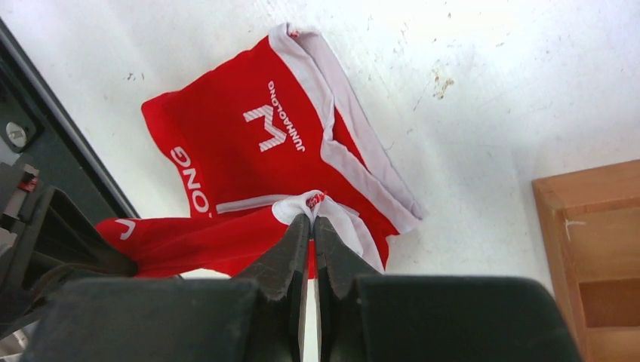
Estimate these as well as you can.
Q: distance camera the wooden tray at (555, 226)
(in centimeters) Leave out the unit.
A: 19.4
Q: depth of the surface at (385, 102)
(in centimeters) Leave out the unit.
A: 24.7
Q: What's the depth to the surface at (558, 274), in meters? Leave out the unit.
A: 0.221
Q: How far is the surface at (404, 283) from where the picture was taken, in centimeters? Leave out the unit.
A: 3.4
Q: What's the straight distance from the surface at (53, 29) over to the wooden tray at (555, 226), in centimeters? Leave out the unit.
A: 46.6
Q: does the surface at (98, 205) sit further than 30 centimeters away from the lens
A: Yes.
